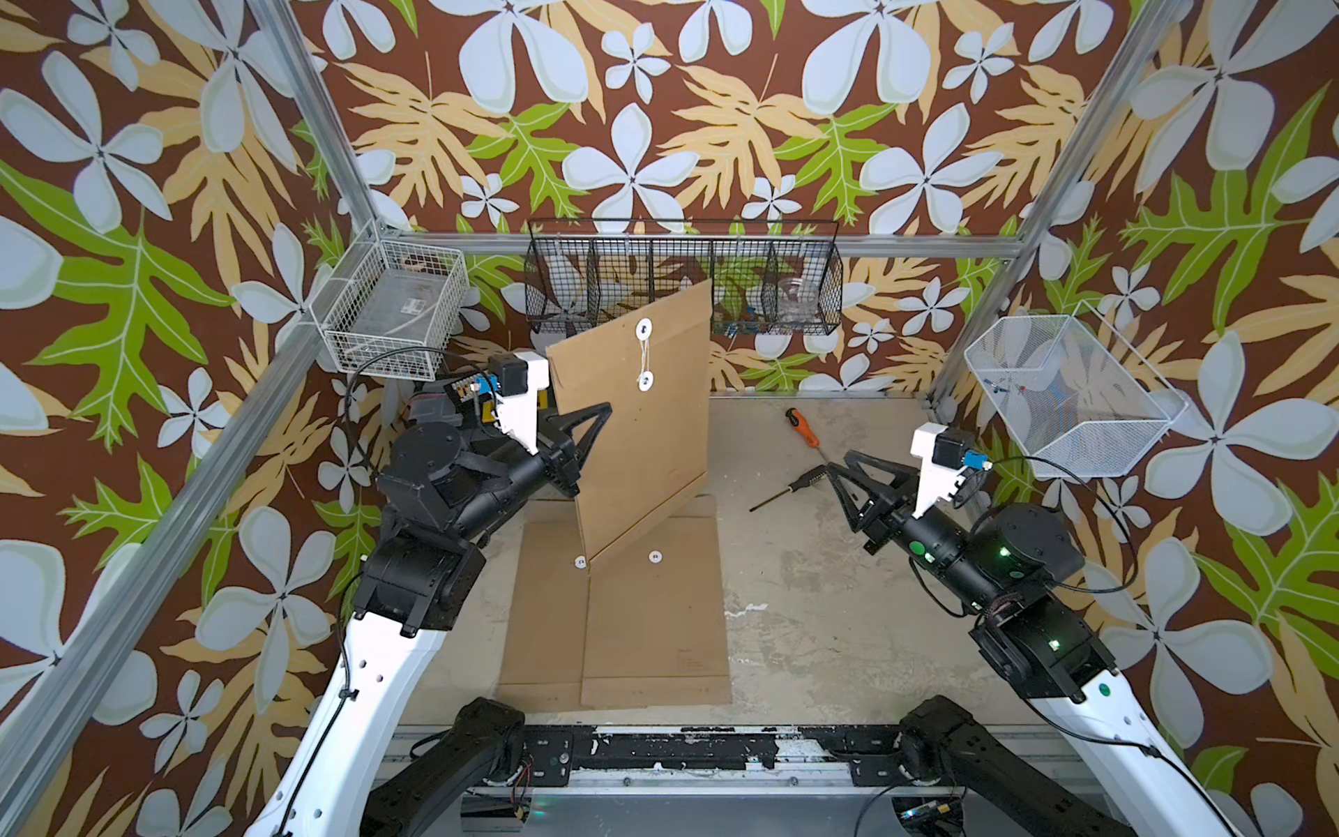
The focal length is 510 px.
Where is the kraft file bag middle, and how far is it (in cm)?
(655, 625), 88.9 cm
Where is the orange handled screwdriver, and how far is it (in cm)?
(802, 427), 114.0 cm
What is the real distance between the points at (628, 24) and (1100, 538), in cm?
102.8
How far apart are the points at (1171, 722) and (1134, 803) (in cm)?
39.1
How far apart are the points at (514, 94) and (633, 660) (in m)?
0.908
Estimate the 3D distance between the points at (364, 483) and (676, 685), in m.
0.658
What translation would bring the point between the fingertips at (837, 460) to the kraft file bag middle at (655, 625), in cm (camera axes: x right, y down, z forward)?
-21.7, 29.5, 29.5
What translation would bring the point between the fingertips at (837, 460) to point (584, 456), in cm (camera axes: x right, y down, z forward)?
-28.6, -0.6, -4.7
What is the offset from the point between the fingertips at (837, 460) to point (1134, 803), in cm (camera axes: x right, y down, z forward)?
18.5, 27.6, -17.5
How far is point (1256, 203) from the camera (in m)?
0.576
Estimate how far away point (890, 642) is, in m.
0.868
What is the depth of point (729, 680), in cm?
83.3
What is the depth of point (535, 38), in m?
0.719
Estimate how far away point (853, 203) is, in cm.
90.5
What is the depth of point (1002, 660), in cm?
46.0
